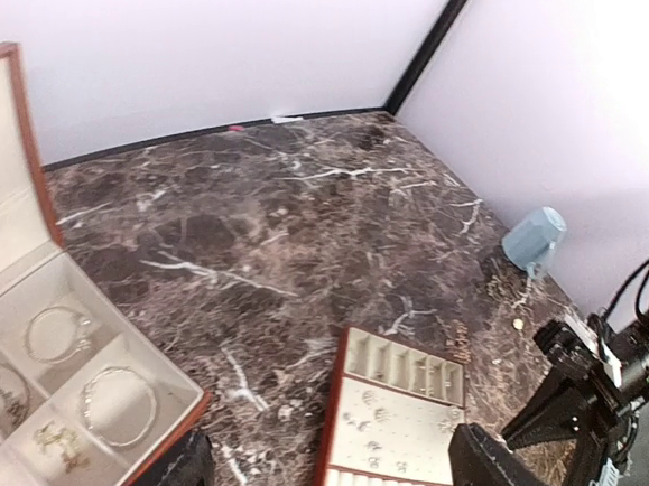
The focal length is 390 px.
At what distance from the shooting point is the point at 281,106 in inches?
25.77

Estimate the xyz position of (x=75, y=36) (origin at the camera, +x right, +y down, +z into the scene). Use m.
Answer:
(-0.265, -0.221, 0.309)

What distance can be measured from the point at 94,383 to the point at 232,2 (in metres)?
0.457

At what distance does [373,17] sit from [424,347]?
0.563 meters

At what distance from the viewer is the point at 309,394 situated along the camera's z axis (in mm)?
348

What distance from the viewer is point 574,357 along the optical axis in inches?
8.41

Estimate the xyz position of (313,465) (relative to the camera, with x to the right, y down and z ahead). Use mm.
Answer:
(-10, 197, 303)

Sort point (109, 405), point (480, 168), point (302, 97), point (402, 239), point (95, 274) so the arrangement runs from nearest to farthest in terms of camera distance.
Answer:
point (109, 405) < point (95, 274) < point (402, 239) < point (302, 97) < point (480, 168)

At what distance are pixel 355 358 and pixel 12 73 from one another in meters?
0.379

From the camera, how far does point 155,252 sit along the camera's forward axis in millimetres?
376

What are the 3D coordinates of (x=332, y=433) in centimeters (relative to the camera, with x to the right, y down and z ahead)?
(0.7, 16.6, 30.8)

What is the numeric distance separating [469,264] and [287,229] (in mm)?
304

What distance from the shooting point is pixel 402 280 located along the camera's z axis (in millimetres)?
502

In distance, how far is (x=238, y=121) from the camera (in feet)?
1.989

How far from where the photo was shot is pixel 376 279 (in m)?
0.483

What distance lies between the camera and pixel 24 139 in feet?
0.681

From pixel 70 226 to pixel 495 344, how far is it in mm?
559

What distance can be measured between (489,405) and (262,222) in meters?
0.366

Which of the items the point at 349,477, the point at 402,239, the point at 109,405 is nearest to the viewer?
the point at 109,405

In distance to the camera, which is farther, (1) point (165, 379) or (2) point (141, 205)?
(2) point (141, 205)

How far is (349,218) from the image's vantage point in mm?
538

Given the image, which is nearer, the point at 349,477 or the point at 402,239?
the point at 349,477

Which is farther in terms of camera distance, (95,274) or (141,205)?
(141,205)
